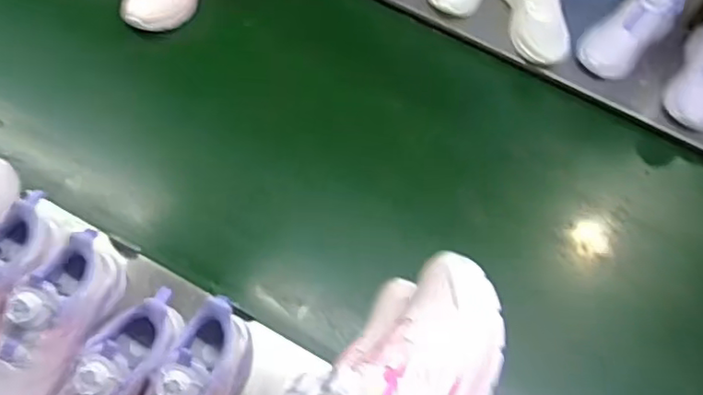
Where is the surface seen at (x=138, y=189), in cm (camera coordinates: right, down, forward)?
(-30.0, -1.4, 86.7)

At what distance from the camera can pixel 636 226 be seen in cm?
90.9

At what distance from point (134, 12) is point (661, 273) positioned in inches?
35.54

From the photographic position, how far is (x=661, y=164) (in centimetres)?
90.9

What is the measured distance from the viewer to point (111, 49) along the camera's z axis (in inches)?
38.64

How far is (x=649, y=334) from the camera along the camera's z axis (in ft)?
2.811

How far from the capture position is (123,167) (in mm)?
880

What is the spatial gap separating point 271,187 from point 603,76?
0.559m

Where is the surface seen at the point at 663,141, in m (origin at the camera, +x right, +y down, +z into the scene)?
(0.502, -0.091, 0.919)

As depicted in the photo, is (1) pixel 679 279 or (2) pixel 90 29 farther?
(2) pixel 90 29

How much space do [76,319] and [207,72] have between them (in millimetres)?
447

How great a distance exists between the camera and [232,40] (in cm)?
98.0

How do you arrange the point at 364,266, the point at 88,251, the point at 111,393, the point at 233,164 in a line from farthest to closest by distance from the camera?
the point at 233,164
the point at 364,266
the point at 88,251
the point at 111,393

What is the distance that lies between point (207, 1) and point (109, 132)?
0.288 m

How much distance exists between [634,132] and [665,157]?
6.2cm

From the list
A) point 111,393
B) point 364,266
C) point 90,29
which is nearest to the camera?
point 111,393

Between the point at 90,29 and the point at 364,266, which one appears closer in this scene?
the point at 364,266

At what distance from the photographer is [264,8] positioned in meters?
0.994

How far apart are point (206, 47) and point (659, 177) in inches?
29.86

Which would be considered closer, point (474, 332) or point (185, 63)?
point (474, 332)

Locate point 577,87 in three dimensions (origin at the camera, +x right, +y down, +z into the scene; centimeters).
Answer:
(38.2, -18.6, 97.2)

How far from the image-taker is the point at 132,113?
0.928 meters

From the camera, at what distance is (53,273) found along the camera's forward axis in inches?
27.65
